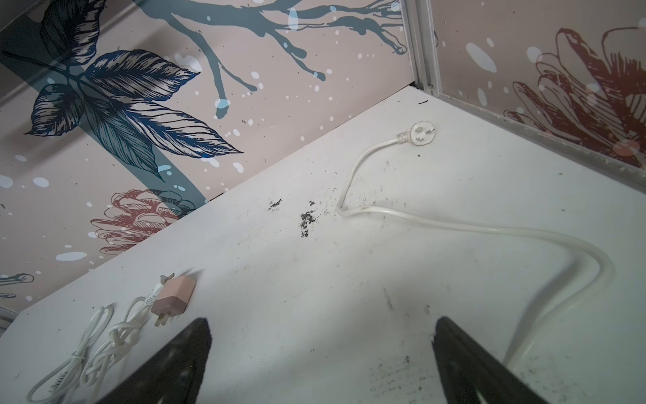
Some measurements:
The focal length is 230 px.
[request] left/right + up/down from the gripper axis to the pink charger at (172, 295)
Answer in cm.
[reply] The gripper should go 20.5 cm to the left and 16.7 cm down.
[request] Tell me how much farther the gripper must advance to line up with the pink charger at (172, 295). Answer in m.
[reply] Roughly 0.164 m ahead of the tips.
